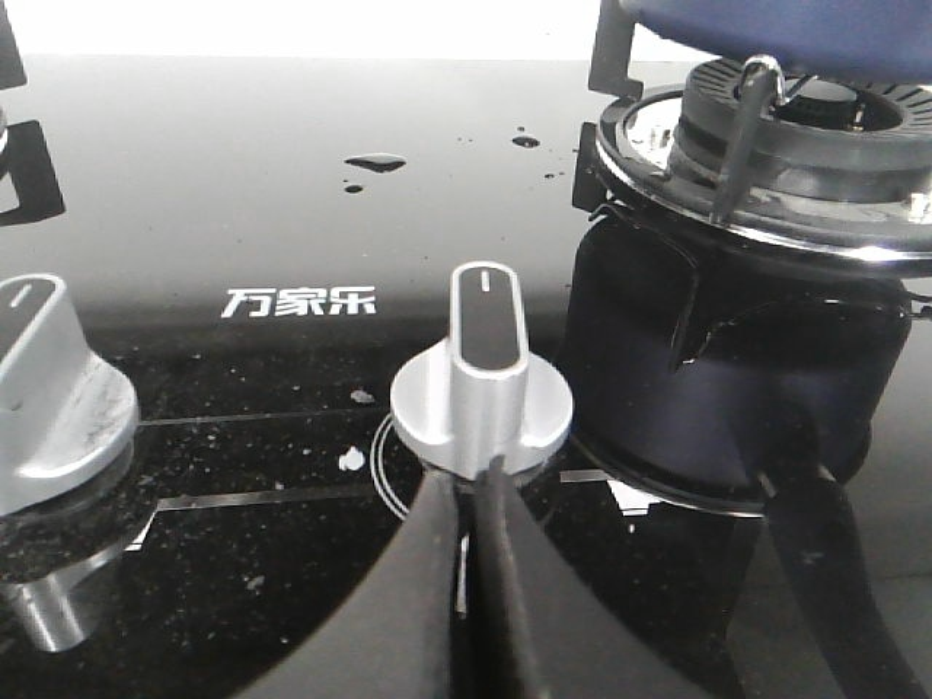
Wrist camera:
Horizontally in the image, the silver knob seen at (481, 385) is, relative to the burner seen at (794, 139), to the left.
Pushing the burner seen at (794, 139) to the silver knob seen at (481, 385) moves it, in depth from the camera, closer
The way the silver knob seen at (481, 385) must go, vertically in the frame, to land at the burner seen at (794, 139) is up.
